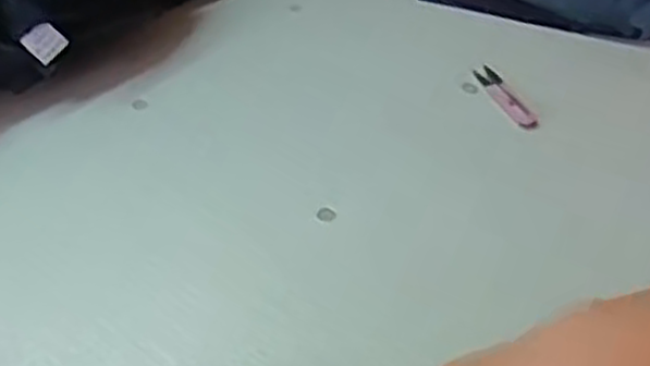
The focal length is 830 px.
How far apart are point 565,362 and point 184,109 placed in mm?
521

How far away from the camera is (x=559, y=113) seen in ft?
2.626

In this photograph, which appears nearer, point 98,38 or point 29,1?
point 29,1

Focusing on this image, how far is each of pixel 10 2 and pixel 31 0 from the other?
2.1 cm

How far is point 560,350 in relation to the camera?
1.104ft

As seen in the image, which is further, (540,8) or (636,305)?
(540,8)

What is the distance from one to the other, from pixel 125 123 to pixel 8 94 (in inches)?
4.43

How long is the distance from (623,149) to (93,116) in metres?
0.494

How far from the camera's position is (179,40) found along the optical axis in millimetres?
835

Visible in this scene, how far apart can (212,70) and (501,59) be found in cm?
29.9

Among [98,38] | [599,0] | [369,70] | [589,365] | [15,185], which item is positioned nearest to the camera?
[589,365]

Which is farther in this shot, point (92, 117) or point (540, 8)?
point (540, 8)

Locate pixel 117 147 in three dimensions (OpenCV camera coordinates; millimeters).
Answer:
(-188, -32, 736)

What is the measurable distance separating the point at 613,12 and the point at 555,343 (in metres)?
0.689

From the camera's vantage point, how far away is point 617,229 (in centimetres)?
76.3

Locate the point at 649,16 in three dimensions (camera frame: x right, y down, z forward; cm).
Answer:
(35.2, -18.2, 92.4)

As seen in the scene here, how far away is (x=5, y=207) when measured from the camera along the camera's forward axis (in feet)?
2.199

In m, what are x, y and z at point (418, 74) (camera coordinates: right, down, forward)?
(0.095, -0.111, 0.852)

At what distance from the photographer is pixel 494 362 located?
0.349 metres

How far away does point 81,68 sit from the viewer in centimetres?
77.7

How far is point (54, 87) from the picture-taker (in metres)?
0.752

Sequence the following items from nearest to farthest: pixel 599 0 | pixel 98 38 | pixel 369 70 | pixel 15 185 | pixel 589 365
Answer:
1. pixel 589 365
2. pixel 15 185
3. pixel 98 38
4. pixel 369 70
5. pixel 599 0

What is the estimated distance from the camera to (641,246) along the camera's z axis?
754mm
